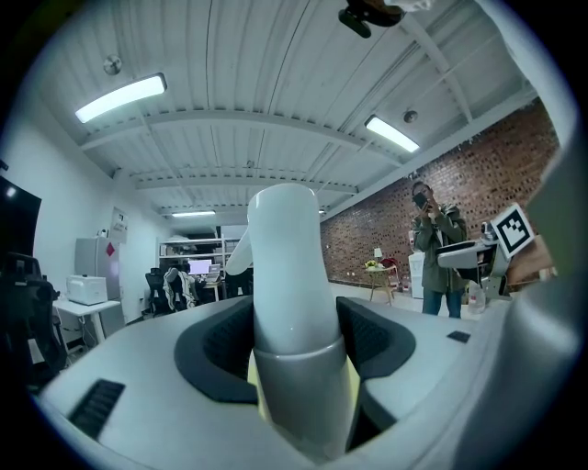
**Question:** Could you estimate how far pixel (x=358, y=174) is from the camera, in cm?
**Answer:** about 300.9cm

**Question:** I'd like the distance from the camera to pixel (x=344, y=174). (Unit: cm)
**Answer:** about 299.0cm

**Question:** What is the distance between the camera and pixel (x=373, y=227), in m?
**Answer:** about 3.197m

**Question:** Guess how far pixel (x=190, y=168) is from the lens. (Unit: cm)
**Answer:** about 199.5cm

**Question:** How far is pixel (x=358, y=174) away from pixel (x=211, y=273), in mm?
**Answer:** about 4115mm

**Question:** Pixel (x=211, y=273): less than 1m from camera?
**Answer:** nope

